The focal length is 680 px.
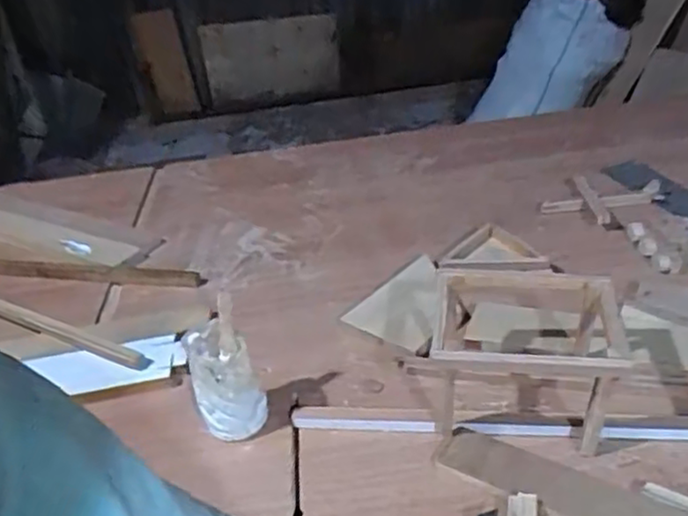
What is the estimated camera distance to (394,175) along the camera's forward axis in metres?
1.161

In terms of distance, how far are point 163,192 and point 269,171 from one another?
0.610 feet

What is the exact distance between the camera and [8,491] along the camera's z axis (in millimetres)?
214

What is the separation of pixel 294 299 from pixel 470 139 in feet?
1.688

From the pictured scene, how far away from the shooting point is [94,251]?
102.7 centimetres

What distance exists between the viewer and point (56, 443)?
0.772ft

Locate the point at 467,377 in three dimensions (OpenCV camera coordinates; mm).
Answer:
(131, 127, 711)

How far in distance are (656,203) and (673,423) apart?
1.438 ft

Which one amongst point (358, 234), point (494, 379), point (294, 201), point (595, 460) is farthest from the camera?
point (294, 201)

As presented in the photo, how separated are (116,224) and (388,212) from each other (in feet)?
1.369

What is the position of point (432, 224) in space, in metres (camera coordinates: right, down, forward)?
(0.129, -0.049, 0.997)

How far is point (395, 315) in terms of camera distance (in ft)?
2.634

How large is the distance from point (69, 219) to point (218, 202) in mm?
230

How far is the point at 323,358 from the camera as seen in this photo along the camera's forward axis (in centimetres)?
78.8

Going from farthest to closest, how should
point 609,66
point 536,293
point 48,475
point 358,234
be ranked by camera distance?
point 609,66
point 358,234
point 536,293
point 48,475

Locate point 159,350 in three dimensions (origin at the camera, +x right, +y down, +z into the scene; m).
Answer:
(-0.213, 0.109, 0.806)

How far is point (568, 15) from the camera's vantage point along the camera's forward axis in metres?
2.208

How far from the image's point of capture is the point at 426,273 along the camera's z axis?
0.879 metres

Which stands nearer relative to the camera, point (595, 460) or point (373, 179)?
point (595, 460)

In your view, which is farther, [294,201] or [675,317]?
[294,201]

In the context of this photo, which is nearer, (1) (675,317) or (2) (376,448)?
(2) (376,448)

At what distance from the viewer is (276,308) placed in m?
0.892

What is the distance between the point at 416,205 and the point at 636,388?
47.7 centimetres
